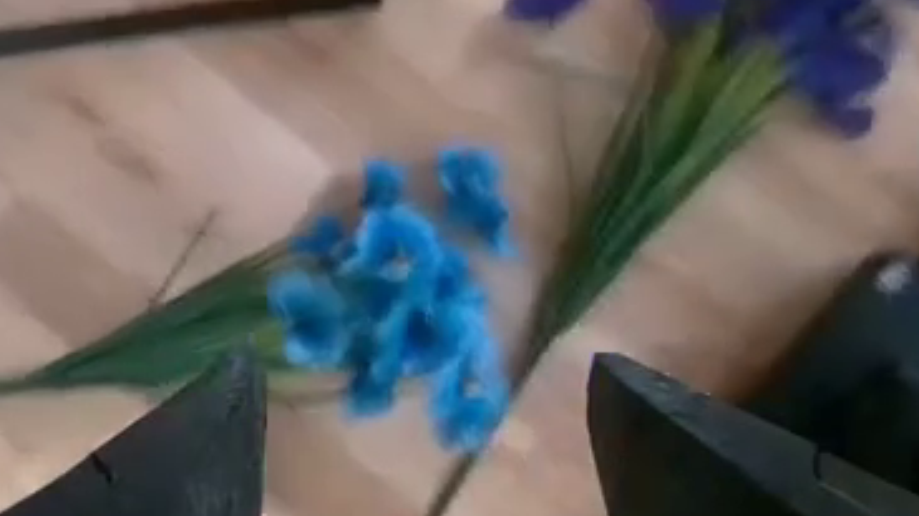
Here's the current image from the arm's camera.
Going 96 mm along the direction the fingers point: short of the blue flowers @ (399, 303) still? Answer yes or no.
Yes

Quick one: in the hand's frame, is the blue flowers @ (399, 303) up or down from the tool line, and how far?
53 mm down

